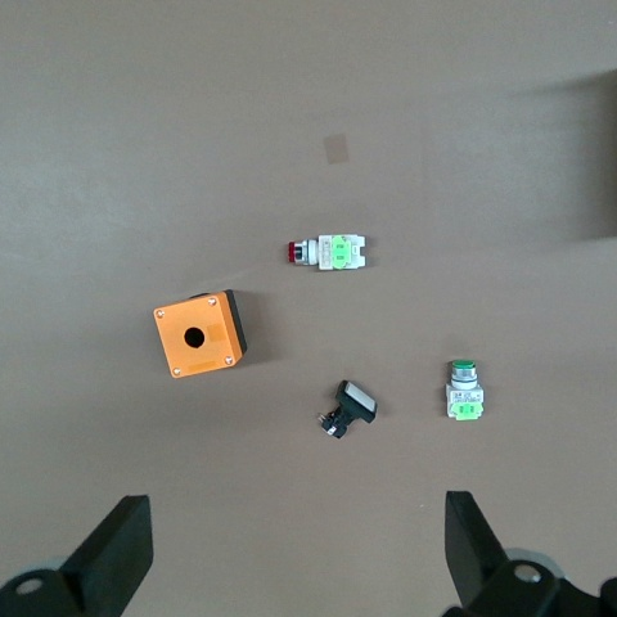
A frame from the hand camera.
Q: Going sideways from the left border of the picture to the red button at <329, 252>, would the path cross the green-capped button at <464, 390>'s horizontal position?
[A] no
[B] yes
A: [A] no
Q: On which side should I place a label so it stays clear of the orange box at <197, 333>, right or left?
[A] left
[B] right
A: [B] right
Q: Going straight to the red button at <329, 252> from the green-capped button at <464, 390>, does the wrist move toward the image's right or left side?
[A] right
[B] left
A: [B] left
